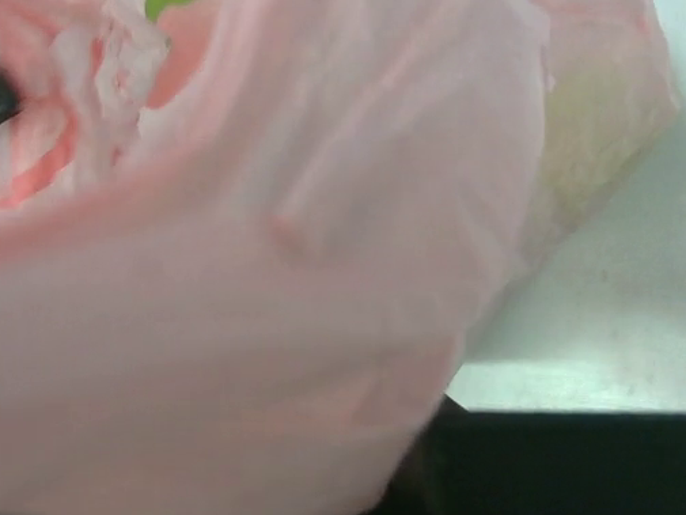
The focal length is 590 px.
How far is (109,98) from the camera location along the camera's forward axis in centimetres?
17.7

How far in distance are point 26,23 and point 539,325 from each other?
251 mm

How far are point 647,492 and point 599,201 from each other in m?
0.27

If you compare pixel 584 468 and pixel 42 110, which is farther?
pixel 42 110

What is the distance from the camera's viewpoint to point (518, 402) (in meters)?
0.30

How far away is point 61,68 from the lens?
0.17 m

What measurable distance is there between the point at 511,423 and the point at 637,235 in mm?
268

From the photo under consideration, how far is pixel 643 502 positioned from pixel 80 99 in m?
0.18

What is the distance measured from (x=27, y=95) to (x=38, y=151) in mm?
17

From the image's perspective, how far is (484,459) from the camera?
0.03 metres

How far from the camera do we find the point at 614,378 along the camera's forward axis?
10.87 inches

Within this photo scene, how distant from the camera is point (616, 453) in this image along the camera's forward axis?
32mm

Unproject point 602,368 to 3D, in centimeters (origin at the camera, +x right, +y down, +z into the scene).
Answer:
(12.4, 5.3, 27.9)

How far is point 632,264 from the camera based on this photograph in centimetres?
27.0

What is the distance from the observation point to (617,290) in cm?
27.4

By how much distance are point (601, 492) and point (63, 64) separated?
0.615 feet

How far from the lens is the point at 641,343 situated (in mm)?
269

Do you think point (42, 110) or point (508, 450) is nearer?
point (508, 450)

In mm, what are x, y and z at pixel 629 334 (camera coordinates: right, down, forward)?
(134, 36, 272)

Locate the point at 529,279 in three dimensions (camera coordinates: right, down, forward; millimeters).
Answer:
(95, 11, 300)
